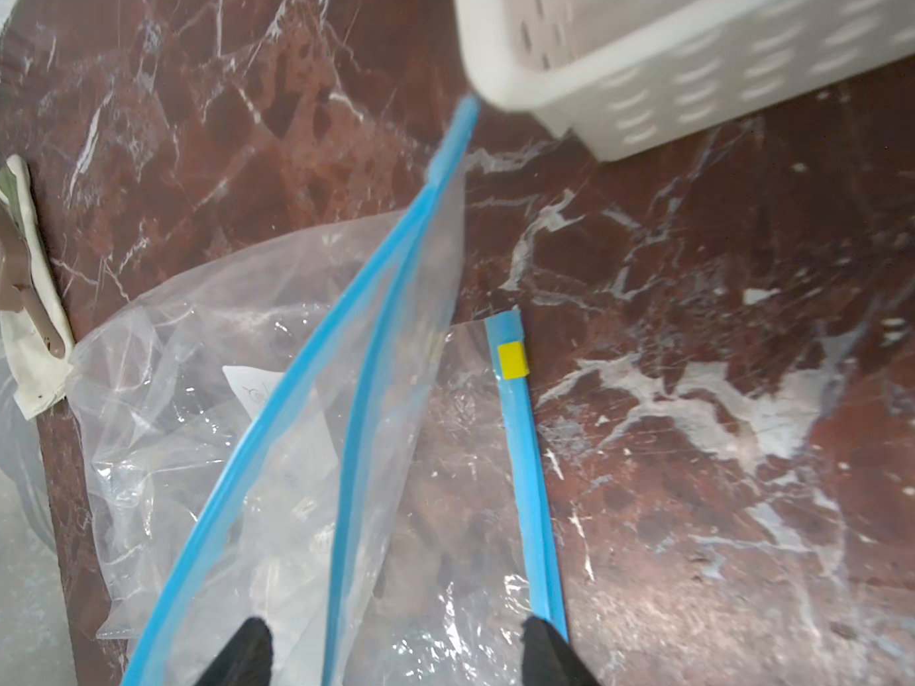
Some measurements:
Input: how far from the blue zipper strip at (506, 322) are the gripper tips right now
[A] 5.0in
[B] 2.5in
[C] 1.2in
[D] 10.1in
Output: A
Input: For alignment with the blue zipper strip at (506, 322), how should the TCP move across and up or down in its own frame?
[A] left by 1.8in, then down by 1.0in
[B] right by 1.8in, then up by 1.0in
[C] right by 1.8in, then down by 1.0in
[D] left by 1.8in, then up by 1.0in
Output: B
